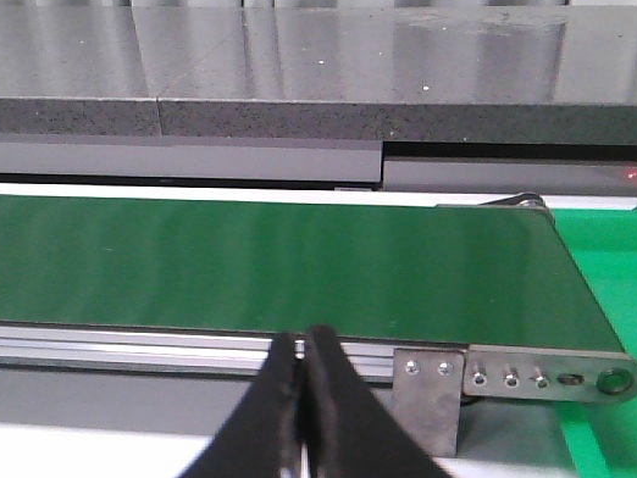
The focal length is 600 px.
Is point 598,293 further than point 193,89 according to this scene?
No

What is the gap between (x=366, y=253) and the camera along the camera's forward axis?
37.2 centimetres

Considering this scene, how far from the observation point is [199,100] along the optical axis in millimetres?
571

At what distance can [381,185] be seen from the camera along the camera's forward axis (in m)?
0.621

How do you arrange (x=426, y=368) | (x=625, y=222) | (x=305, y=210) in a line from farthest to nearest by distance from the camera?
(x=625, y=222), (x=305, y=210), (x=426, y=368)

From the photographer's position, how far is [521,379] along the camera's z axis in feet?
0.961

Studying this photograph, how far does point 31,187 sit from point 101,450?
0.394 m

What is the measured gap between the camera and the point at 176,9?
109.0 cm

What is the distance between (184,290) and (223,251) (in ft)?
0.149

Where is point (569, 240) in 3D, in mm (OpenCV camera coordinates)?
(203, 1, 498)

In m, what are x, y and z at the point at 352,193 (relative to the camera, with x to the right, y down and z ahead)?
(0.034, -0.047, 0.610)

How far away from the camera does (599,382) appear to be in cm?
29.2

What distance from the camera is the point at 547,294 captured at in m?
0.332

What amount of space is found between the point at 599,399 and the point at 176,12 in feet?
3.170

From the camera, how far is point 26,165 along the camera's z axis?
62.9 cm

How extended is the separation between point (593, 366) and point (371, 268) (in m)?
0.124

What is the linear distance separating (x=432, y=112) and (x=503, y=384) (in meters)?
0.324

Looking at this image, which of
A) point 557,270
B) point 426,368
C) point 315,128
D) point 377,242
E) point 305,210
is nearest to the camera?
point 426,368

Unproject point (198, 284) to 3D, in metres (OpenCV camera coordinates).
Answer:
(-0.068, 0.026, 0.341)

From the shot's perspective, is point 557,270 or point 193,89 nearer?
point 557,270

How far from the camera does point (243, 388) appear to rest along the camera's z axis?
36.8cm

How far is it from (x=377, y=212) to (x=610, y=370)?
17.8 cm

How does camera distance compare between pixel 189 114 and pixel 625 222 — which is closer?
pixel 625 222
